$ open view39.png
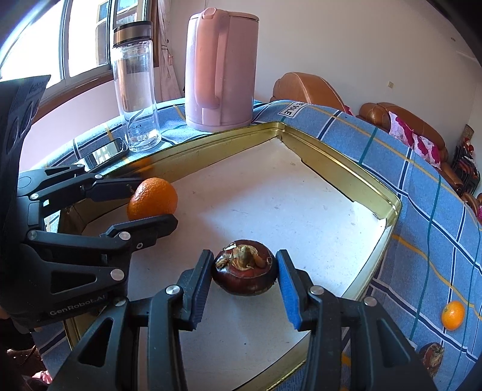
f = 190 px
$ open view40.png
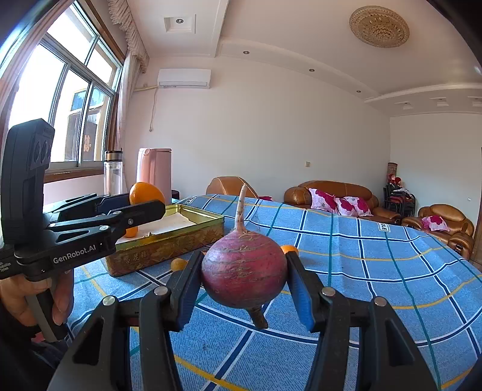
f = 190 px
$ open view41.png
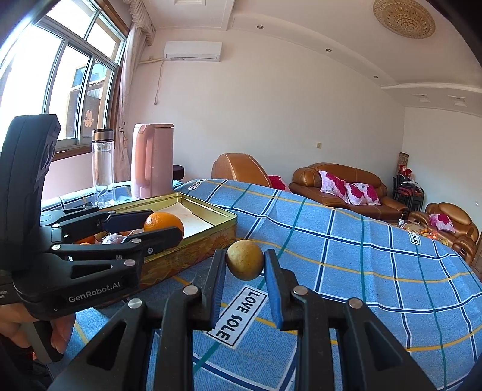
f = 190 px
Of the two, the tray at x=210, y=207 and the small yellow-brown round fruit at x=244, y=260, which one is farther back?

the tray

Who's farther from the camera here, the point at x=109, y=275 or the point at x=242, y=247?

the point at x=242, y=247

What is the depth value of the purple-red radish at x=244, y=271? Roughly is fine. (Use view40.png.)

approximately 88 mm

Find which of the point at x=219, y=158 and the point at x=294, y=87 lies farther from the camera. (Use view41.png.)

the point at x=294, y=87

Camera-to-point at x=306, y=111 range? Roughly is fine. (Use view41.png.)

approximately 2496 mm

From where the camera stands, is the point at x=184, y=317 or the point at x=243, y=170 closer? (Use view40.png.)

the point at x=184, y=317

